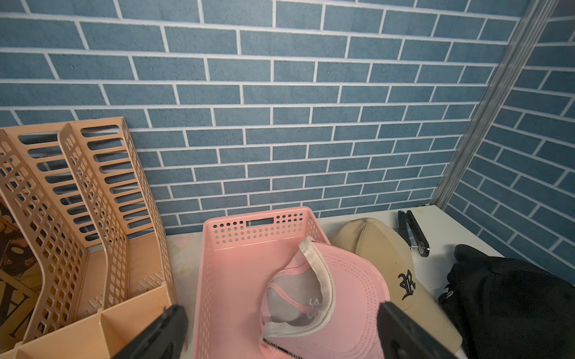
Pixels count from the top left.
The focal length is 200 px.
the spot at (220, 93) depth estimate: 39.7 centimetres
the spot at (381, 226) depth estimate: 40.0 centimetres
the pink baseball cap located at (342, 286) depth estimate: 31.4 centimetres
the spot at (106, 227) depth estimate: 38.1 centimetres
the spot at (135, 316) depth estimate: 30.6 centimetres
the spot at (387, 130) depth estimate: 51.5 centimetres
